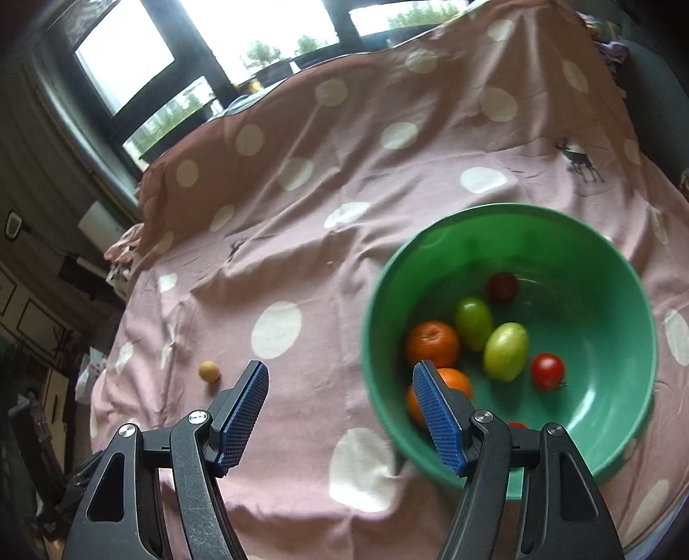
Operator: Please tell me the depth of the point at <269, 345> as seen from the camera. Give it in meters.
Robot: The depth is 0.287 m.
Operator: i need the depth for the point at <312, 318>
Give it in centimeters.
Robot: Around 28.4 cm.
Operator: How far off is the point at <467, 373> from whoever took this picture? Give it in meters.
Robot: 0.188 m from the camera.
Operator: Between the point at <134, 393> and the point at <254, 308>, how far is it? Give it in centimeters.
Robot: My estimate is 28.2 cm.
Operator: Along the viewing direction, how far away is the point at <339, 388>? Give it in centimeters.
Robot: About 21.4 cm.
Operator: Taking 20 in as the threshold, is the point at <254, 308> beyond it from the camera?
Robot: no
